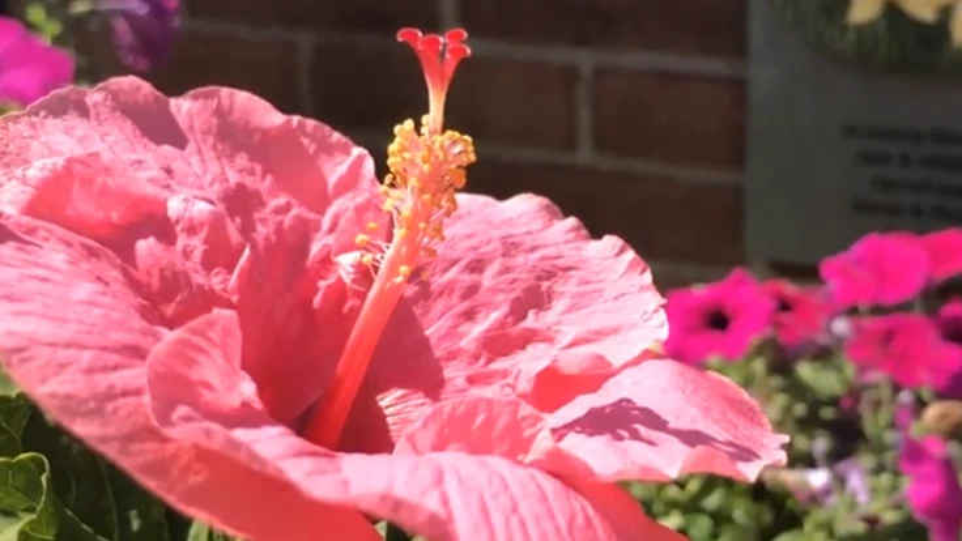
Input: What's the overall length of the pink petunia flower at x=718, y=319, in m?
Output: Around 0.055m, longest side.
